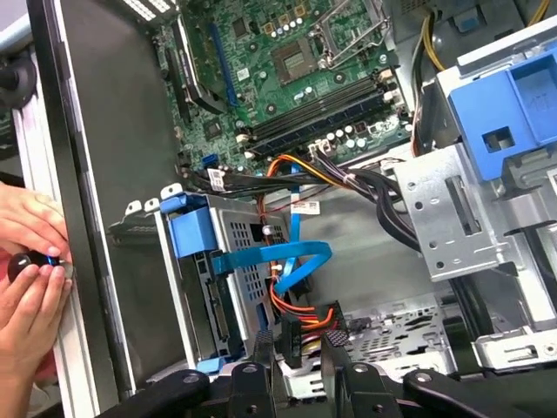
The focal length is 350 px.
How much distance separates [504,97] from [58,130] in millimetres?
280

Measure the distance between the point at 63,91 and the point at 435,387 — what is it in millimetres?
296

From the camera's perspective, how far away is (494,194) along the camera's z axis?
0.160m

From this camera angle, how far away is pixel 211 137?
0.388 m

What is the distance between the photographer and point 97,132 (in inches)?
10.66

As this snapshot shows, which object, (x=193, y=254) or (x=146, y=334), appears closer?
(x=193, y=254)

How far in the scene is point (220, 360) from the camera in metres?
0.208

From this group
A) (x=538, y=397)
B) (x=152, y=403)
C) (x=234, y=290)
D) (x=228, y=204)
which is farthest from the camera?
(x=228, y=204)

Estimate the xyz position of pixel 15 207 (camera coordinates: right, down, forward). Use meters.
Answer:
(-0.362, -0.009, 0.472)

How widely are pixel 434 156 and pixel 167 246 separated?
173 mm

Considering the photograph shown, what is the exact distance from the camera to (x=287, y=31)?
36.0 cm

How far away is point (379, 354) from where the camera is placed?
0.698 ft

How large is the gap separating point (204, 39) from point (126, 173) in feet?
0.553

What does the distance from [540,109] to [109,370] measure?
27.8 centimetres

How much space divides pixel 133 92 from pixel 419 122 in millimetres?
276

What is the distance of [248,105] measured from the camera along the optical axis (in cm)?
37.2

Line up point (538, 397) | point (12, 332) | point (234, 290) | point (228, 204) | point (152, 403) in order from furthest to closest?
point (12, 332) → point (228, 204) → point (234, 290) → point (538, 397) → point (152, 403)

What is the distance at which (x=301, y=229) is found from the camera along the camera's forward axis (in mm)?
364

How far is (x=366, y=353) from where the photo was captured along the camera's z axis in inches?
8.85

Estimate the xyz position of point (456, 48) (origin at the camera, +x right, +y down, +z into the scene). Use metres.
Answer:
(0.164, -0.151, 0.311)

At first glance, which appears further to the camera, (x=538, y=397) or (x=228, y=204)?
(x=228, y=204)

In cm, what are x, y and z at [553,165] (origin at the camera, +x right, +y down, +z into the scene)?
(12.3, -2.1, 15.1)
